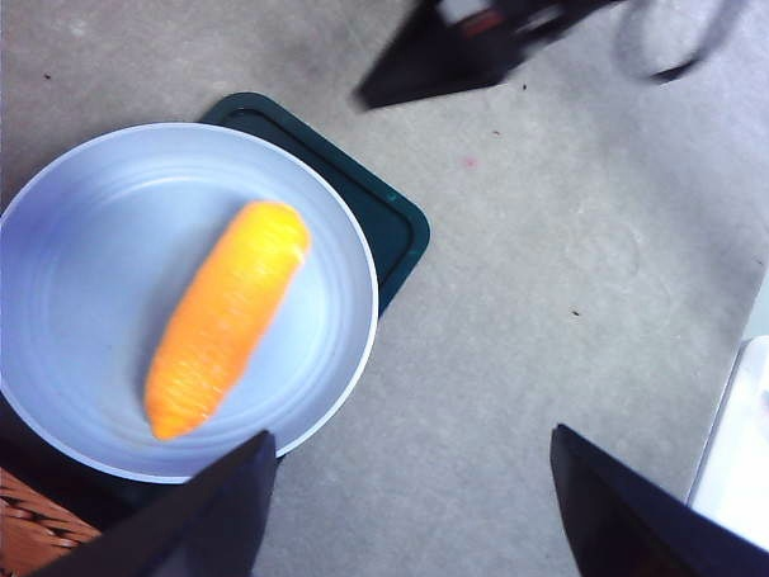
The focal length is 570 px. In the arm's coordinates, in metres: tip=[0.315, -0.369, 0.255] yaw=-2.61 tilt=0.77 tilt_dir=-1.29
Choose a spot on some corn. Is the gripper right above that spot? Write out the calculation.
Corn: pixel (230, 318)
Going straight down, the gripper lands at: (327, 504)
Offset right in the image ≈ -0.061 m
Offset up in the image ≈ 0.090 m
Image right, in the arm's axes = (cos(yaw), sin(yaw)) = (cos(-2.61), sin(-2.61)) = (-0.862, -0.507)
Image up, in the arm's axes = (-sin(yaw), cos(yaw)) = (0.507, -0.862)
Move = offset right * image right + offset up * image up = -0.061 * (-0.862, -0.507) + 0.090 * (0.507, -0.862) = (0.098, -0.047) m
New position = tip + move = (0.315, -0.369) + (0.098, -0.047) = (0.413, -0.416) m
Distance to move = sqrt(0.098^2 + (-0.047)^2) = 0.109 m
Lined up (within 0.02 m)? 0.109 >= 0.02, so no
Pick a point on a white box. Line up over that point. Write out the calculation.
White box: pixel (762, 433)
Going straight down, the gripper lands at: (327, 504)
Offset right in the image ≈ 0.318 m
Offset up in the image ≈ 0.052 m
Image right, in the arm's axes = (cos(yaw), sin(yaw)) = (cos(-2.61), sin(-2.61)) = (-0.862, -0.507)
Image up, in the arm's axes = (-sin(yaw), cos(yaw)) = (0.507, -0.862)
Move = offset right * image right + offset up * image up = 0.318 * (-0.862, -0.507) + 0.052 * (0.507, -0.862) = (-0.248, -0.206) m
New position = tip + move = (0.315, -0.369) + (-0.248, -0.206) = (0.067, -0.575) m
Distance to move = sqrt((-0.248)^2 + (-0.206)^2) = 0.322 m
Already lined up (within 0.02 m)? 0.322 >= 0.02, so no
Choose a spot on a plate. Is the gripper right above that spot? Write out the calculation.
Plate: pixel (89, 228)
Going straight down, the gripper lands at: (327, 504)
Offset right in the image ≈ -0.144 m
Offset up in the image ≈ 0.147 m
Image right, in the arm's axes = (cos(yaw), sin(yaw)) = (cos(-2.61), sin(-2.61)) = (-0.862, -0.507)
Image up, in the arm's axes = (-sin(yaw), cos(yaw)) = (0.507, -0.862)
Move = offset right * image right + offset up * image up = -0.144 * (-0.862, -0.507) + 0.147 * (0.507, -0.862) = (0.199, -0.054) m
New position = tip + move = (0.315, -0.369) + (0.199, -0.054) = (0.514, -0.423) m
Distance to move = sqrt(0.199^2 + (-0.054)^2) = 0.206 m
Lined up (within 0.02 m)? 0.206 >= 0.02, so no
